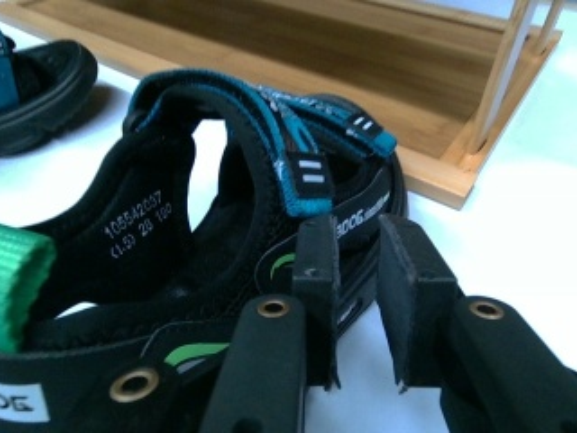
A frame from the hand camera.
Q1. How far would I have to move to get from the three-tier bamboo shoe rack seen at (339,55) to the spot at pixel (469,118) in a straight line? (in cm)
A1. Just about 11.6 centimetres.

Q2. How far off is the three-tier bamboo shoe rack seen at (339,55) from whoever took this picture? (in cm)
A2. That's 29.8 centimetres.

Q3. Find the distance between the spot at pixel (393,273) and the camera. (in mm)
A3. I'd estimate 80 millimetres.

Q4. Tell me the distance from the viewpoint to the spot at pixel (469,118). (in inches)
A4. That's 9.1 inches.

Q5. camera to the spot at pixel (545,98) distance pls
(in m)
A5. 0.250 metres.

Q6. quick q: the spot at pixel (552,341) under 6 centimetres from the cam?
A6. No

